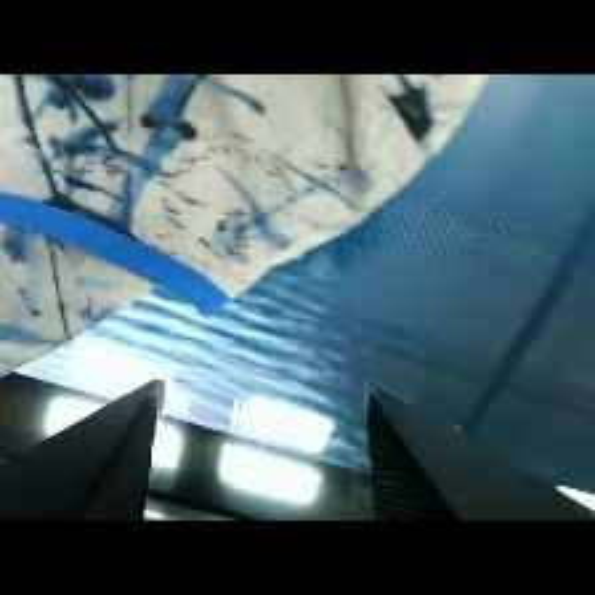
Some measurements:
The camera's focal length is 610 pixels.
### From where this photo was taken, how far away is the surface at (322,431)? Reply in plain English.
It's roughly 24.5 cm from the lens.

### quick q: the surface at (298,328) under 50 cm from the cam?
yes

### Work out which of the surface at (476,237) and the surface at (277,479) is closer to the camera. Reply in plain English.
The surface at (476,237) is in front.

